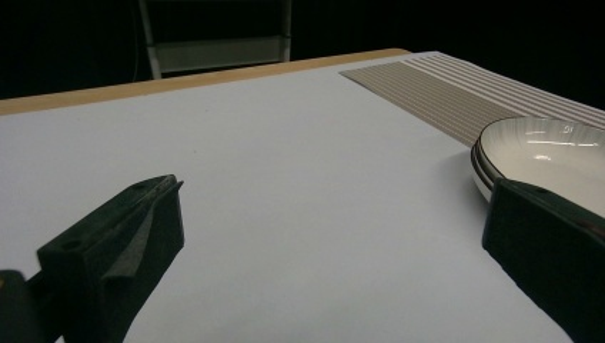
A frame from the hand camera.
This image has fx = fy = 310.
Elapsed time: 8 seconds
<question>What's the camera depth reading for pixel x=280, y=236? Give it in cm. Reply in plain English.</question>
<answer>I'd say 23.4 cm.</answer>
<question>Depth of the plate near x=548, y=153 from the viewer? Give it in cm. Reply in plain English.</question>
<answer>About 32.4 cm from the camera.</answer>
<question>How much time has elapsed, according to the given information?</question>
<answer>8 seconds</answer>
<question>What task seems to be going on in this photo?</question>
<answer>The gripper seems to be handling or approaching dishes on a table, though the exact task isn't clear.</answer>
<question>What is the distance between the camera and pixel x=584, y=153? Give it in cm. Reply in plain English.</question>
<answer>31.5 cm, roughly.</answer>
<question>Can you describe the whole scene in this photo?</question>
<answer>Two dark gripper fingers are spread apart over a table with a white surface and a light wooden edge. Stacked white dishes with dark rims sit at the right, near a striped mat in brown and white tones. The background is very dark, with part of a metal-framed object visible behind the table.</answer>
